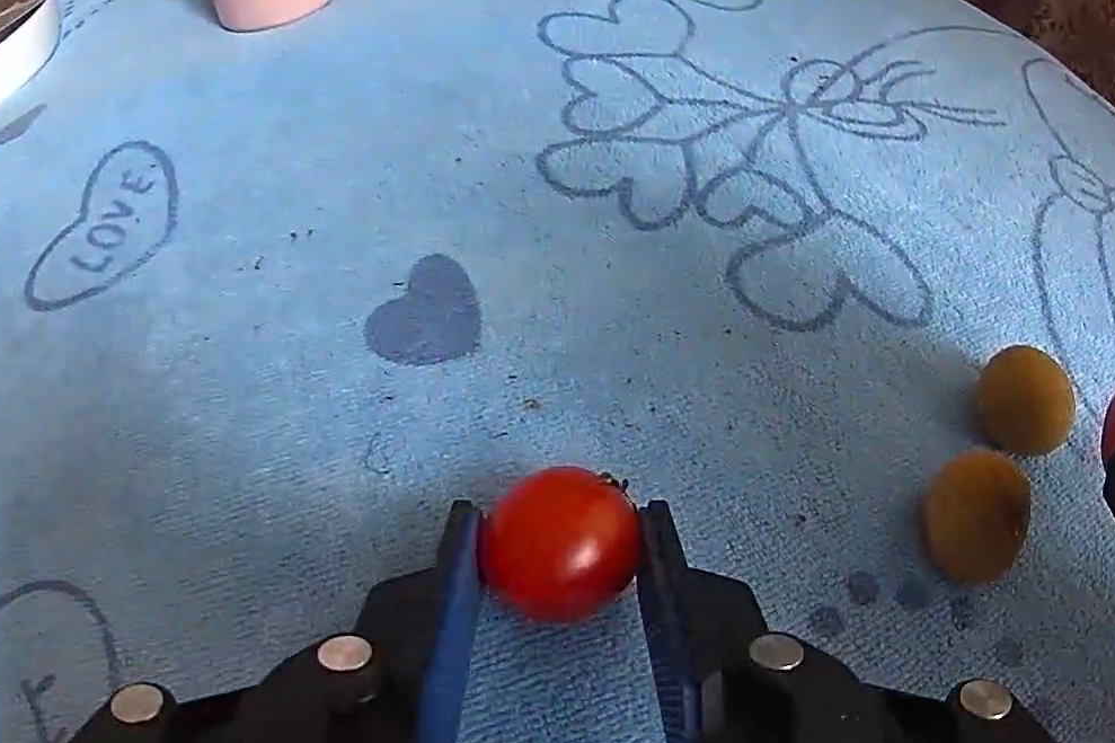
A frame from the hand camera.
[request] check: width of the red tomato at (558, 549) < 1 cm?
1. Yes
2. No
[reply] 2
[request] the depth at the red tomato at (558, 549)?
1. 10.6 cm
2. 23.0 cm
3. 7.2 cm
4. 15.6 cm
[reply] 1
